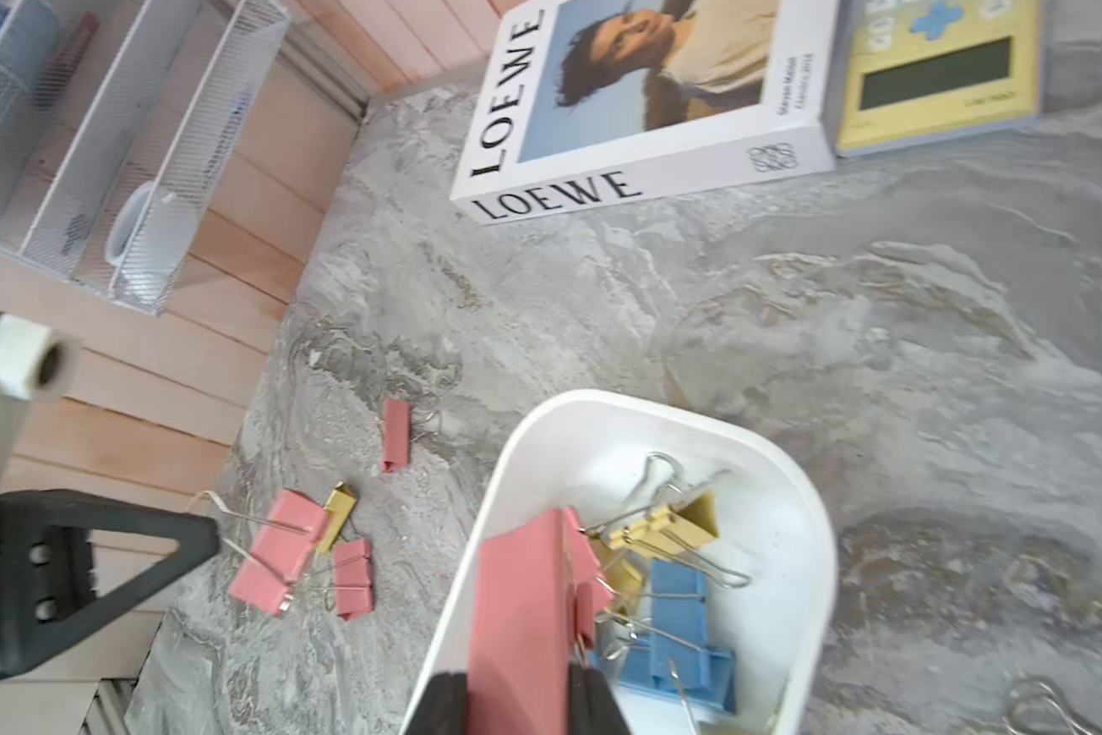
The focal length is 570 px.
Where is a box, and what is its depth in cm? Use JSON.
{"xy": [657, 74], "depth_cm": 36.3}
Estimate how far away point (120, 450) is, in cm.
61.4
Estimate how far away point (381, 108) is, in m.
0.70
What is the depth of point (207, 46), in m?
0.59
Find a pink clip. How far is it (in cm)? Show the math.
Pixel: (397, 413)
Edges: (396, 398), (396, 470)
Size in pixels = 470 − 398 = 72 px
Physical size ≈ 5.4 cm
Distance = focal length × physical size / size in pixels = 570 × 5.4 / 72 = 42.8 cm
